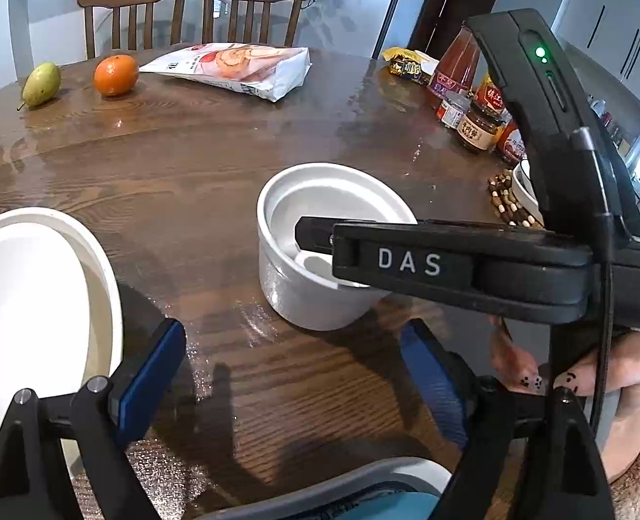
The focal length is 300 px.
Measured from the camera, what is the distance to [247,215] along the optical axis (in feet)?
0.696

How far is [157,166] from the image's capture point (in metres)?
0.217

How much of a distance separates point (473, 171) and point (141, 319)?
0.411m

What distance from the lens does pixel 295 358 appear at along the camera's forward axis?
161 millimetres

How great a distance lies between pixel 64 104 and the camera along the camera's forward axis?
0.790 feet

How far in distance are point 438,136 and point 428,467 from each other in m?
0.421

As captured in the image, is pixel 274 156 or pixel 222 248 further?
pixel 274 156

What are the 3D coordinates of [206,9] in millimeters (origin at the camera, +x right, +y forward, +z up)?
(-393, 734, 901)

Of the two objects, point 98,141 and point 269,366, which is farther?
point 98,141

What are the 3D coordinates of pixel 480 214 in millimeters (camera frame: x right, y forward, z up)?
(183, 301, 48)

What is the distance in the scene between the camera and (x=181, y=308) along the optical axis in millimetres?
158

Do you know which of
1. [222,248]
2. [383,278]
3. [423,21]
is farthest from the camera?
[423,21]

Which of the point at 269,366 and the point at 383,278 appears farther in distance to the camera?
the point at 269,366

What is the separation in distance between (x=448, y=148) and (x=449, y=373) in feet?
1.270

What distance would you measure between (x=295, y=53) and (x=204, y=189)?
0.220 m

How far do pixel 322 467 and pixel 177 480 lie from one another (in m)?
0.074

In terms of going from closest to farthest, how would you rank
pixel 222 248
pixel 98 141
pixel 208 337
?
pixel 208 337 → pixel 222 248 → pixel 98 141

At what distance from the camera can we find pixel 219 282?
6.89 inches

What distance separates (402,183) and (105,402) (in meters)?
0.294

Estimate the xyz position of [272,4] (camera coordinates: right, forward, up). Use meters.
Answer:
(-0.176, 0.891, 1.051)

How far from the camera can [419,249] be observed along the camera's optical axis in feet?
0.260

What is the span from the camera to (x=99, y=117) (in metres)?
0.239

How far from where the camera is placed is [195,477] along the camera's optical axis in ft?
0.353
